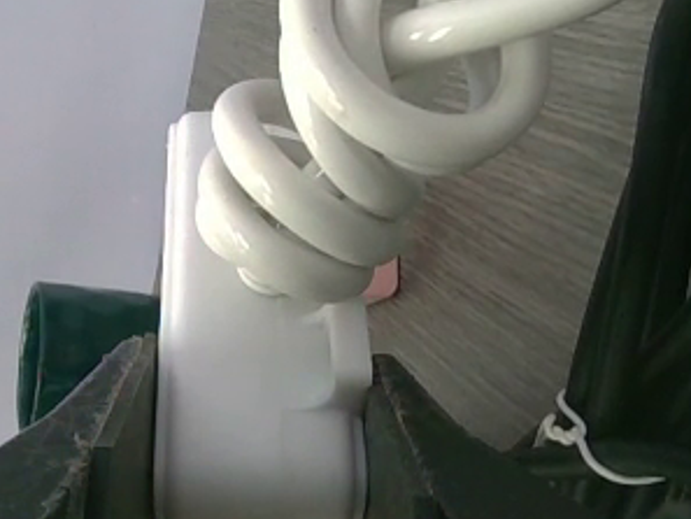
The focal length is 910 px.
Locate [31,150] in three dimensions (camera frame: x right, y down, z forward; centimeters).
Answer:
(-21.2, -7.4, 60.1)

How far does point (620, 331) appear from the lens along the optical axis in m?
0.174

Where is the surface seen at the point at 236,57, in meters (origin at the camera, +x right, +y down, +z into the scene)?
(-0.059, -0.108, 0.482)

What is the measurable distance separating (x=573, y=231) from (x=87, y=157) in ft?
1.496

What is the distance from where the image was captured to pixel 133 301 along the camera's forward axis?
50.1 cm

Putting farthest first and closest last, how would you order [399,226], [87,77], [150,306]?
[87,77]
[150,306]
[399,226]

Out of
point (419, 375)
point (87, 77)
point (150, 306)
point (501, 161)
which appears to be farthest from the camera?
point (87, 77)

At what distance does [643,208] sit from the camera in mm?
167

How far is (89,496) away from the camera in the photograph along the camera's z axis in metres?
0.085

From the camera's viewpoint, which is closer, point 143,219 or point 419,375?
point 419,375

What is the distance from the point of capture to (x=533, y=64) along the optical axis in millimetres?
116

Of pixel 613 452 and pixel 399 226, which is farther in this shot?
pixel 613 452

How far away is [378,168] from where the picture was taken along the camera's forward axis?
11.6 centimetres

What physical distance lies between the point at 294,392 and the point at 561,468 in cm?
7.6

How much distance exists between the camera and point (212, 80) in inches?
20.19

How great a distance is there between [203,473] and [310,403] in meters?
0.017

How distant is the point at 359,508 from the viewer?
0.125 meters

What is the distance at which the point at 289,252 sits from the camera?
125 millimetres

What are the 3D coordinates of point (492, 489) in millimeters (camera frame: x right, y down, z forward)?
(14, 22, 88)

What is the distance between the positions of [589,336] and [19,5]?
49.5cm

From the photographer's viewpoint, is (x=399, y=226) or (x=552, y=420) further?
(x=552, y=420)

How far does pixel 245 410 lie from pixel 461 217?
16.4 cm

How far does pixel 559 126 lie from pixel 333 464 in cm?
14.5
